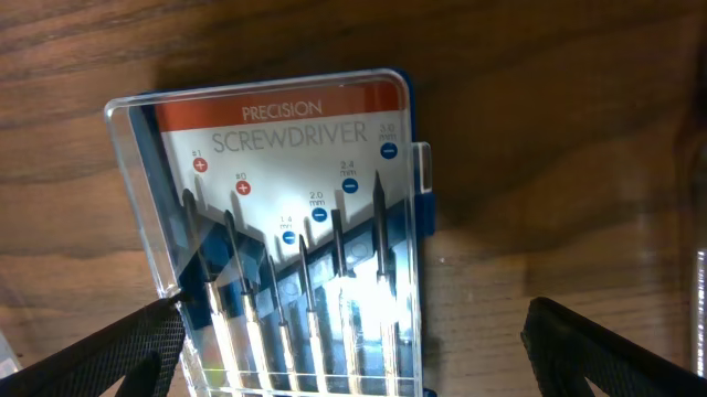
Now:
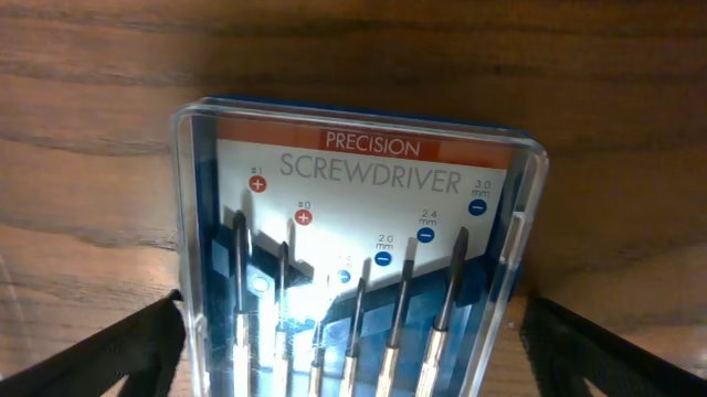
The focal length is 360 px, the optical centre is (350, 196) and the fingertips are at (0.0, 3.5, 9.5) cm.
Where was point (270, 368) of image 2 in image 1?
[246, 332]
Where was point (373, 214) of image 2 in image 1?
[300, 174]
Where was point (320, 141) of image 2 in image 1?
[239, 117]
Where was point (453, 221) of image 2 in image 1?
[370, 167]
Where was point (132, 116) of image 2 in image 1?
[80, 142]
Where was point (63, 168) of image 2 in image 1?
[38, 198]
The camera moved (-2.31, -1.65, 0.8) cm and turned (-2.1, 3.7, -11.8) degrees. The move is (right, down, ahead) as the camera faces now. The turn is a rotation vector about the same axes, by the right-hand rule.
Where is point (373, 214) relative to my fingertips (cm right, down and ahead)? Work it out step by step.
Same point in image 1: (300, 174)
Lens distortion: small
Corrected for the turn = (300, 174) rotated by (2.1, -3.7, 11.8) degrees = (283, 148)
Disparity in x = 283 - 373 = -90 px
Pixels from centre = 283 - 350 = -67 px
Depth = (focal length × move right - pixels from centre × move ahead) / disparity = (360 × (-2.31) - (-67) × 0.8) / (-90) = (-831.6 - (-53.6)) / (-90) = -778 / (-90) = 8.6 cm
Right of the camera = (x - centre x) × depth / focal length = (373 - 350) × 8.6 / 360 = 0.5 cm
Down from the camera = (y - centre y) × depth / focal length = (214 - 196) × 8.6 / 360 = 0.4 cm
Offset = (right, down, depth) - fingertips = (0.5, 0.4, 8.6) - (0.0, 3.5, 9.5) = (0.5, -3.1, -0.9) cm
Between the fingers? no
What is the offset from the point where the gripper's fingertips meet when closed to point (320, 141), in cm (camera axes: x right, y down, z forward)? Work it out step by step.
Same point in image 1: (239, 117)
Lens distortion: small
Corrected for the turn = (239, 117) rotated by (2.1, -3.7, 11.8) degrees = (233, 77)
Disparity in x = 233 - 320 = -87 px
Pixels from centre = 233 - 350 = -117 px
Depth = (focal length × move right - pixels from centre × move ahead) / disparity = (360 × (-2.31) - (-117) × 0.8) / (-87) = (-831.6 - (-93.6)) / (-87) = -738 / (-87) = 8.5 cm
Right of the camera = (x - centre x) × depth / focal length = (320 - 350) × 8.5 / 360 = -0.7 cm
Down from the camera = (y - centre y) × depth / focal length = (141 - 196) × 8.5 / 360 = -1.3 cm
Offset = (right, down, depth) - fingertips = (-0.7, -1.3, 8.5) - (0.0, 3.5, 9.5) = (-0.7, -4.8, -1.0) cm
Between the fingers? no
